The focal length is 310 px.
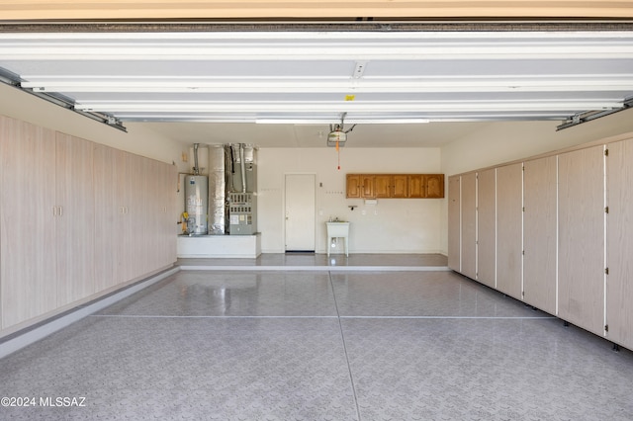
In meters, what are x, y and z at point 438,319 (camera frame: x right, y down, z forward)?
(1.42, 1.27, 3.60)

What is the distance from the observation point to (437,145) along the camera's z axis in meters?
7.91

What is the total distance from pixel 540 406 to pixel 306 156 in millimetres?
6958

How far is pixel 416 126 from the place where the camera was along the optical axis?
227 inches

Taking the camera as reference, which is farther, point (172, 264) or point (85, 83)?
point (172, 264)

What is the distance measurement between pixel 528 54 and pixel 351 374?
264 centimetres

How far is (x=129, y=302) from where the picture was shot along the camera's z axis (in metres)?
4.17

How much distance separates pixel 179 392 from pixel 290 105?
280 cm

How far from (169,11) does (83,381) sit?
8.49 feet

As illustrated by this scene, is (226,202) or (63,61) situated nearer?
(63,61)

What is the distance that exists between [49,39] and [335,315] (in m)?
3.51

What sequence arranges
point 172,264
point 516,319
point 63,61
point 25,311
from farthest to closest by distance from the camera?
point 172,264, point 516,319, point 25,311, point 63,61

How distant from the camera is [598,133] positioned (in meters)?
3.68

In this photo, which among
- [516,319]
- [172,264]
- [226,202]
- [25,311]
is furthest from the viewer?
[226,202]

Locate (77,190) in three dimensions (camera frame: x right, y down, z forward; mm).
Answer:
(-2783, -236, 3594)

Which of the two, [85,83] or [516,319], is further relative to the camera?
[516,319]

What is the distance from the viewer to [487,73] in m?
2.58

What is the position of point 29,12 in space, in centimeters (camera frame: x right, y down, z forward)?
(-151, -104, 162)

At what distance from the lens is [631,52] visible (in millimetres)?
2092

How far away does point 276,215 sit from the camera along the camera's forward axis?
8.24 m

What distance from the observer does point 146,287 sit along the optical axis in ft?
16.3

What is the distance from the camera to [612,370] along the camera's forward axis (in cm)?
249

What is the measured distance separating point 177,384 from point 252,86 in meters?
2.51
